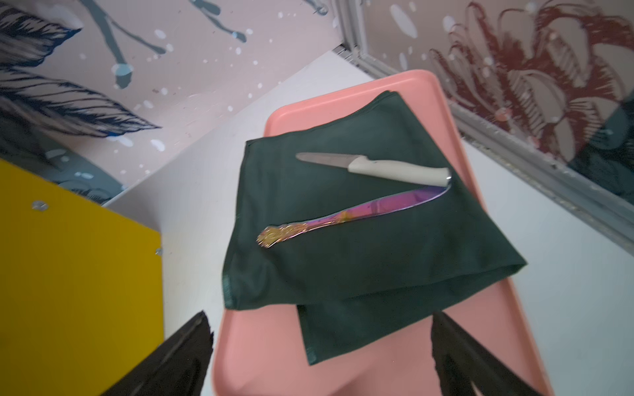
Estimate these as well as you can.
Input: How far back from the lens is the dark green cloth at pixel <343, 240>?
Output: 23.8 centimeters
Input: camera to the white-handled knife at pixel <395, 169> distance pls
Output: 25.0 centimeters
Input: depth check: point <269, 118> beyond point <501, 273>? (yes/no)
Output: Yes
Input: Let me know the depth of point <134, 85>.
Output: 41.1 centimeters
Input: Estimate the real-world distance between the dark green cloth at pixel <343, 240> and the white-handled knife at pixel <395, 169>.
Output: 9.4 centimeters
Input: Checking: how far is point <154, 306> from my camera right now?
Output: 26.9 centimeters
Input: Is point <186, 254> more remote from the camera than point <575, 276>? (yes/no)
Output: Yes
